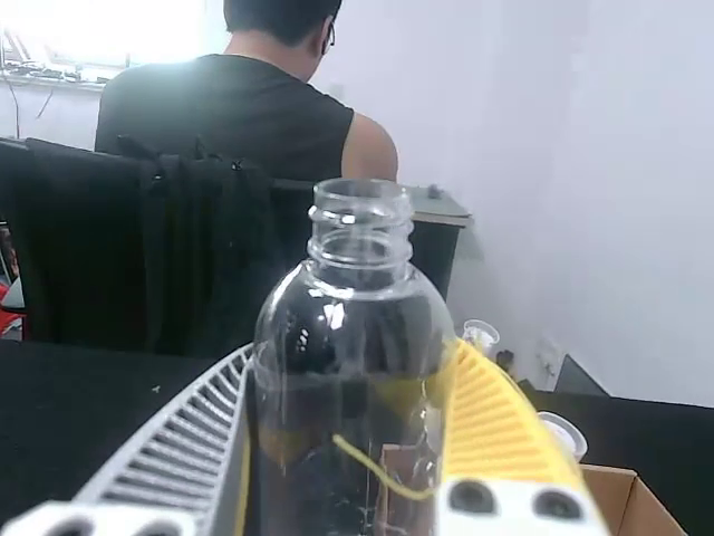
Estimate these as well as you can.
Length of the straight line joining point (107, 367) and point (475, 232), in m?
1.518 m
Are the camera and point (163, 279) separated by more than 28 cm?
yep
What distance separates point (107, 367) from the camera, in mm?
450 mm
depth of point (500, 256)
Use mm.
1746 mm
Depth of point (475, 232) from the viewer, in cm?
179.6 cm
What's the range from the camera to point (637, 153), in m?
1.131 m
